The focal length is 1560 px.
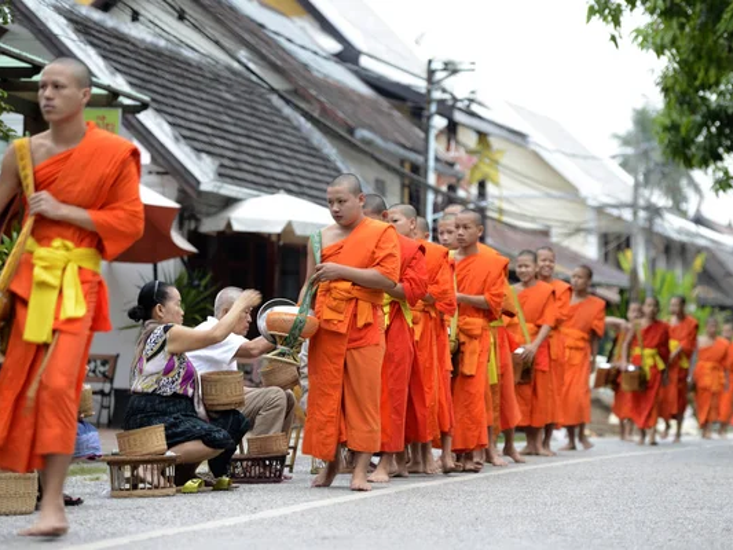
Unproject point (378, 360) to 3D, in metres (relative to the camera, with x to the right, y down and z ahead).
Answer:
(0.08, 0.53, 9.71)

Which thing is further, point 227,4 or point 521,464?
point 227,4

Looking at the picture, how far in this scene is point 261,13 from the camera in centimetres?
2675

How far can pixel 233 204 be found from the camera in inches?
749

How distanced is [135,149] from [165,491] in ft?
8.61

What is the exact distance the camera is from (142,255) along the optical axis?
15.6m

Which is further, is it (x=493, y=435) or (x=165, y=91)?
(x=165, y=91)

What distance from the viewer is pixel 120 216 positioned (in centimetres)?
696

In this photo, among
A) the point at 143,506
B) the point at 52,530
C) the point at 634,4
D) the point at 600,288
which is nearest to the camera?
the point at 52,530

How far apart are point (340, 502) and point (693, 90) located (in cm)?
900

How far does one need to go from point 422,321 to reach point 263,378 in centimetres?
132

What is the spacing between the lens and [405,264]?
403 inches

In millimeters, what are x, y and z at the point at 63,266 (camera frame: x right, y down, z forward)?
(-1332, -39, 6890)

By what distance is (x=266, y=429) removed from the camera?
426 inches

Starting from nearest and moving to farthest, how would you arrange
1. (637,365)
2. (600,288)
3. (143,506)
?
1. (143,506)
2. (637,365)
3. (600,288)

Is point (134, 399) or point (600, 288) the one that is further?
point (600, 288)

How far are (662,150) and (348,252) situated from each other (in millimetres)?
8972

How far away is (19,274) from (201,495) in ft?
8.63

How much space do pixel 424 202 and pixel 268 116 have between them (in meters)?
5.28

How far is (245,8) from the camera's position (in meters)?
26.0

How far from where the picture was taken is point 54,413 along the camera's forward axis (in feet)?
21.8

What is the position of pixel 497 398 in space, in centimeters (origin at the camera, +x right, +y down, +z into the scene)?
(112, 105, 1337)

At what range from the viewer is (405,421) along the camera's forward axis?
412 inches
